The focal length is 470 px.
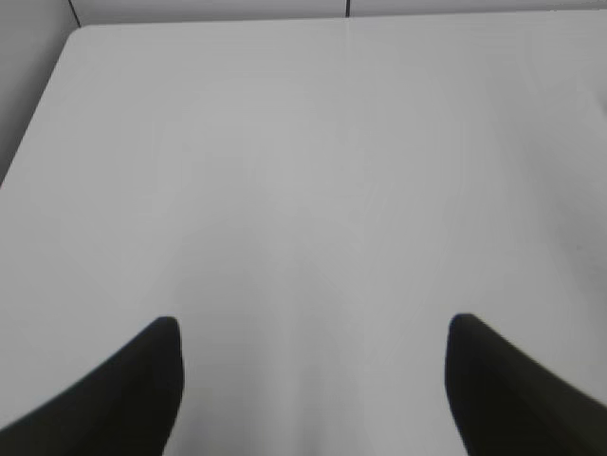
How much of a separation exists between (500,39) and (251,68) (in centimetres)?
31.4

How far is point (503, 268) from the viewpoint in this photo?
0.38 meters

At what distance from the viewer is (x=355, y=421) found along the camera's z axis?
12.19 inches

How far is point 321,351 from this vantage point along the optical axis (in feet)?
1.12

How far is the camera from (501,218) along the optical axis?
414 millimetres

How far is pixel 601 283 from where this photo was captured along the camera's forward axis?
1.211 feet

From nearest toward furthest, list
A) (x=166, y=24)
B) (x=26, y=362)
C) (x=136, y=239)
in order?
(x=26, y=362)
(x=136, y=239)
(x=166, y=24)

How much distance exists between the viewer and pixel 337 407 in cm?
31.6

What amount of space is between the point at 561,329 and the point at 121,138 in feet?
1.44

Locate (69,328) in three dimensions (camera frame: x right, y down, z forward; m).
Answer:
(-0.177, 0.087, 0.356)

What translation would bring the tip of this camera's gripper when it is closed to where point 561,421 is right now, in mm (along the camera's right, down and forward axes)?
(38, -3, -46)

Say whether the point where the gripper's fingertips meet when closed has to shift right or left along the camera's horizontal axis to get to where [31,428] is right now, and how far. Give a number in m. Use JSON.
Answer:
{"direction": "left", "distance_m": 0.045}

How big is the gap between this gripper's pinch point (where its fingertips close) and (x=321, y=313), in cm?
24.3

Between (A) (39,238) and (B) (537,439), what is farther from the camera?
(A) (39,238)

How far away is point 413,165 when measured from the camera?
457 mm

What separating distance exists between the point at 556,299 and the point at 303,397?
207 millimetres

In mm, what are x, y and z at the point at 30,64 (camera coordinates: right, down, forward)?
(-312, -170, 540)

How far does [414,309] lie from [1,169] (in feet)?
1.47

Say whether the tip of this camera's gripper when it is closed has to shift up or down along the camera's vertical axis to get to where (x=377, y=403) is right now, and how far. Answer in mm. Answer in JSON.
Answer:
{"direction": "down", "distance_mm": 93}

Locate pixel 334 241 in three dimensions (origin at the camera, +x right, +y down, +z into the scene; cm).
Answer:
(2.7, 2.5, 40.2)

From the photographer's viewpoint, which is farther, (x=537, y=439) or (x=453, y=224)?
(x=453, y=224)

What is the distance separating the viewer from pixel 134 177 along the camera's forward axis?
1.495 ft

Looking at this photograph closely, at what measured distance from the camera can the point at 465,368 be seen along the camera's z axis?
10.6cm

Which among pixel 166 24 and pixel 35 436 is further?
pixel 166 24

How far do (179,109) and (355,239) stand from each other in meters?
0.26

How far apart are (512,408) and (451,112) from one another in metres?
0.46

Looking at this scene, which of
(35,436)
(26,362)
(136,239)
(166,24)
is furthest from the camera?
(166,24)
